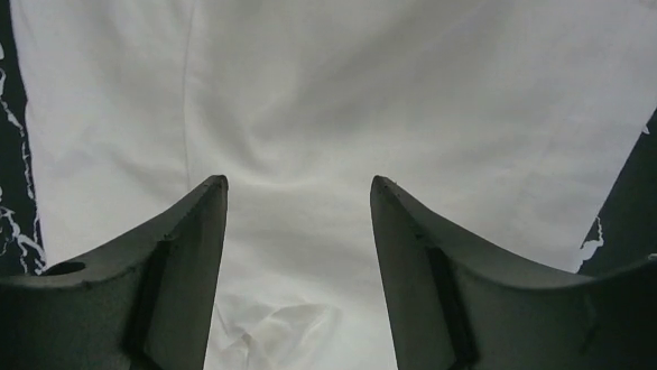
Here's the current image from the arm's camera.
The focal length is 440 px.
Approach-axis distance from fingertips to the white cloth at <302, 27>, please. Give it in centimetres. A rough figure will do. Around 6 cm to go.
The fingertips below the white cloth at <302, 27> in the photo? Yes.
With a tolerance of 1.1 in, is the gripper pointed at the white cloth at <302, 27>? yes
